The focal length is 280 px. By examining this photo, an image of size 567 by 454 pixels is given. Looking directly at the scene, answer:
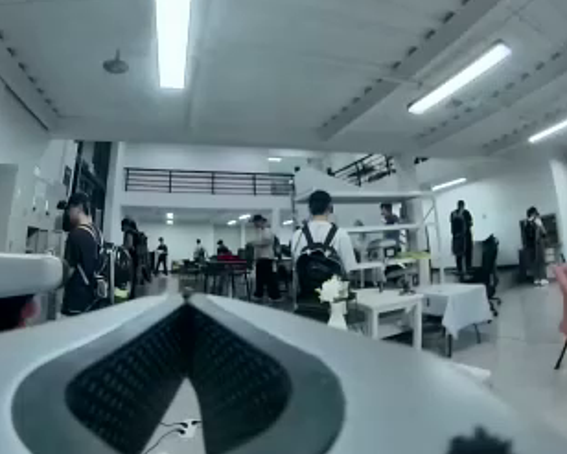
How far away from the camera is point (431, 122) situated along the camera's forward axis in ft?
13.57

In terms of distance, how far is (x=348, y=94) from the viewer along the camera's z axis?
3.10 m

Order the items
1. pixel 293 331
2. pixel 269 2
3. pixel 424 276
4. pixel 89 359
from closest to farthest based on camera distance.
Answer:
pixel 89 359 < pixel 293 331 < pixel 269 2 < pixel 424 276

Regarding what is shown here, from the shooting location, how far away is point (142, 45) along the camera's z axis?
5.720 feet

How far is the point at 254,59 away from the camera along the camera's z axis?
2.26 metres

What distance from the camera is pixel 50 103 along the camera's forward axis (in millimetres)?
2241

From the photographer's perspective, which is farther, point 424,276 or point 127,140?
point 424,276

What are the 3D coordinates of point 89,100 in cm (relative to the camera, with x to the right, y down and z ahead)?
(-215.1, -139.2, 236.4)

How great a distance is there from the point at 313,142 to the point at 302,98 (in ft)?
2.94

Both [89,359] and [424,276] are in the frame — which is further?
[424,276]

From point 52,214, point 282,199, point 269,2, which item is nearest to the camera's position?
point 269,2

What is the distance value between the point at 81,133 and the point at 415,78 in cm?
389.1

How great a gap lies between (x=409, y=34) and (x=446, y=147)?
314.4 centimetres

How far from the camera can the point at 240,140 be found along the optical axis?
11.410 ft

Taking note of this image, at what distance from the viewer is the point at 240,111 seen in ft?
10.53

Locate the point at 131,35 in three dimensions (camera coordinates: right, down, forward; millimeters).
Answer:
(-1137, -1511, 1611)

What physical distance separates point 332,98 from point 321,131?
2.670 ft

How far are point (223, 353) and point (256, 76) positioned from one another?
9.458 ft

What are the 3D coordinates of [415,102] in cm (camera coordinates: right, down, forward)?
(144.2, -121.3, 275.6)

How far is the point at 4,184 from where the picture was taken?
4.714 feet

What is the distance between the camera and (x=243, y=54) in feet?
7.07

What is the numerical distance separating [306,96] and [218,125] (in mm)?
1190

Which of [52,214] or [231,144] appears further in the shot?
[231,144]
